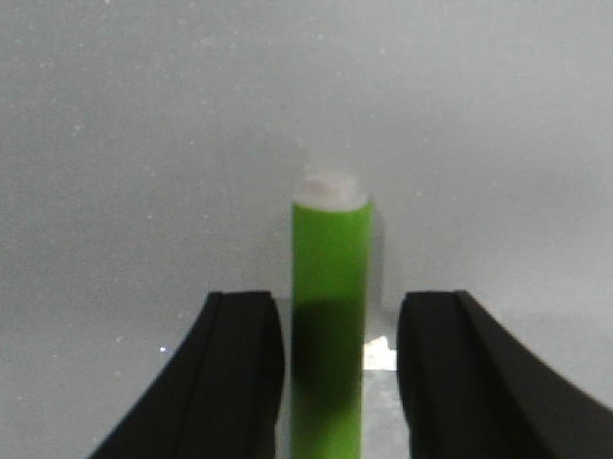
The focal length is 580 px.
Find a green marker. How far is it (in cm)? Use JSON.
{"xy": [331, 211], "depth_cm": 10.8}
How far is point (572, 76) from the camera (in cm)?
12.2
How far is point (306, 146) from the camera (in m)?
0.122
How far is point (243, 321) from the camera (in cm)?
10.0
